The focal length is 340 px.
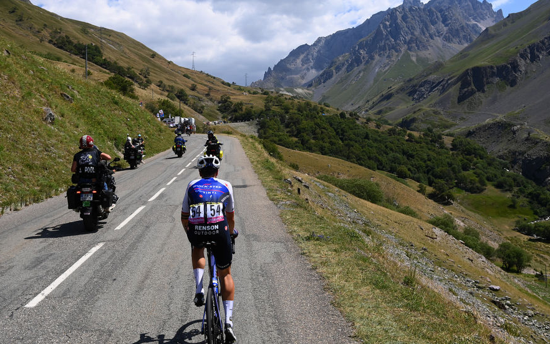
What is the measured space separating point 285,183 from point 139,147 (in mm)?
11365

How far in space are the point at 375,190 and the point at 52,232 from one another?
50.0 metres

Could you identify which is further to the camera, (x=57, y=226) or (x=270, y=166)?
(x=270, y=166)

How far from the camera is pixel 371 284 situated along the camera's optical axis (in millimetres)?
6245

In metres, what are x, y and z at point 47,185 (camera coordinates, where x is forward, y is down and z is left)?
(13.47, 0.53, 9.07)

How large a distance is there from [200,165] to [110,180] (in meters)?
6.47

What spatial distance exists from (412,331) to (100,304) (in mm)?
4646

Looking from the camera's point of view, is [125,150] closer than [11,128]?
No

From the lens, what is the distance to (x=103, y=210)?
9.57 m

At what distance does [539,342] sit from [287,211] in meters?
14.4

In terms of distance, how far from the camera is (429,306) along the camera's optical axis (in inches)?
235

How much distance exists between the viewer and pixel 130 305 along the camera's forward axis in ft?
17.0

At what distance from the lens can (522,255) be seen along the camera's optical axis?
54797 mm

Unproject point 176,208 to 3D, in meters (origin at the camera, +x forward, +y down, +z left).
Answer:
(11.65, 1.28, 3.42)

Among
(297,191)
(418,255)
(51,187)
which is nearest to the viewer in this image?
(51,187)

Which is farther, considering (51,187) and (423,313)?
(51,187)

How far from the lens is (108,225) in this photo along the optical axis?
954cm

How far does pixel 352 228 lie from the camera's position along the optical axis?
13.1 meters

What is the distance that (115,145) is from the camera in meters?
25.2

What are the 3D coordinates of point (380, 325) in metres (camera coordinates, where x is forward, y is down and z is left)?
(4.78, 2.20, -1.52)

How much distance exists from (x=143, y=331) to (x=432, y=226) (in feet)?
129

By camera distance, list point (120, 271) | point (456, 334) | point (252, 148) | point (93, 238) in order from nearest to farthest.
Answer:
point (456, 334) < point (120, 271) < point (93, 238) < point (252, 148)

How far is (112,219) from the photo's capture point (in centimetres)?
1020
